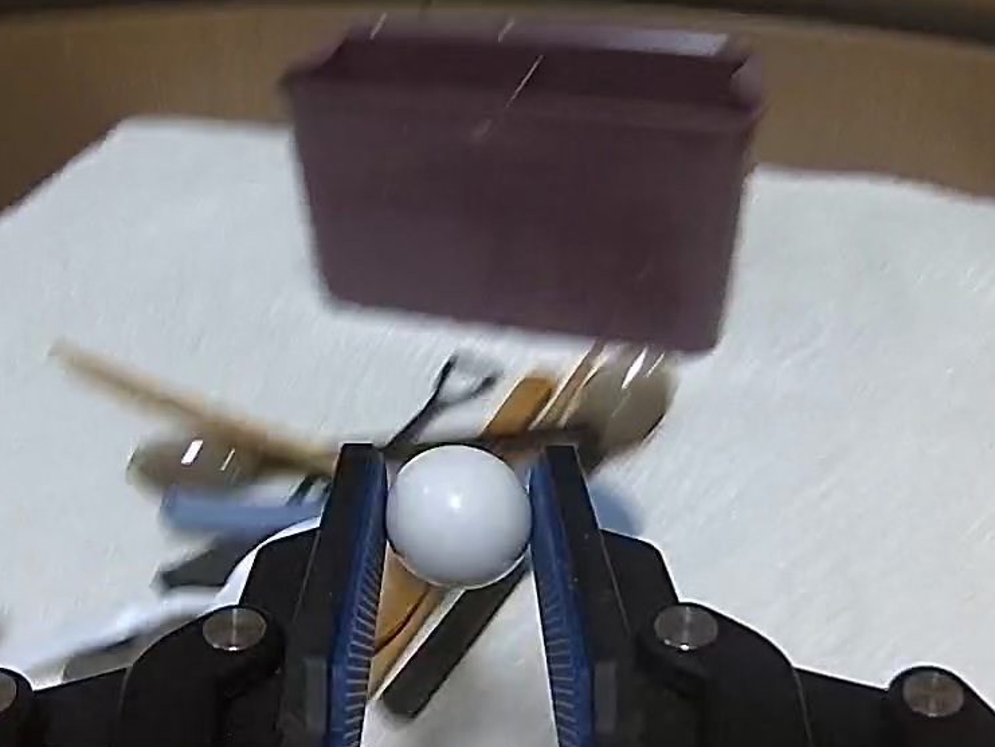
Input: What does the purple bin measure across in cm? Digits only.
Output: 17.4
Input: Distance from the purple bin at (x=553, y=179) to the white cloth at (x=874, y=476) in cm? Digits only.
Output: 15.9
